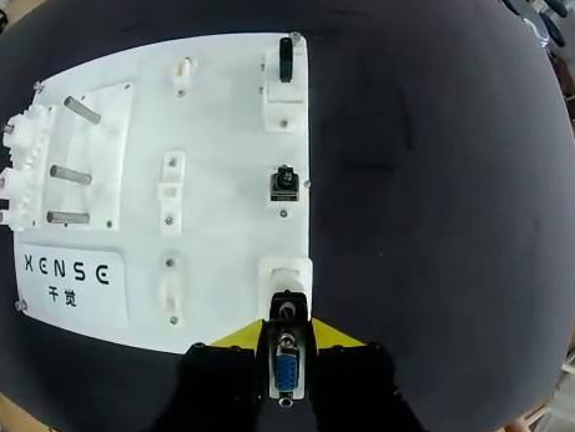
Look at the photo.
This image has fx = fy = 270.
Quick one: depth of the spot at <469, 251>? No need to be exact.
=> Approx. 0.19 m.
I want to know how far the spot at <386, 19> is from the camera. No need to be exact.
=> Approx. 0.20 m.
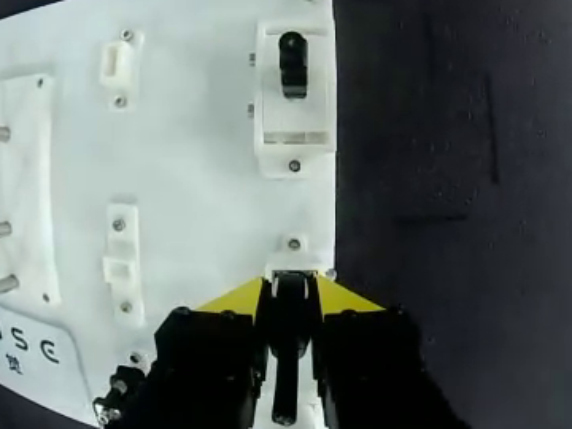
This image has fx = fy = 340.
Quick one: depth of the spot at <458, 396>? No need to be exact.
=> Approx. 0.17 m.
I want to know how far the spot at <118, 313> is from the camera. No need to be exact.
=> Approx. 0.15 m.
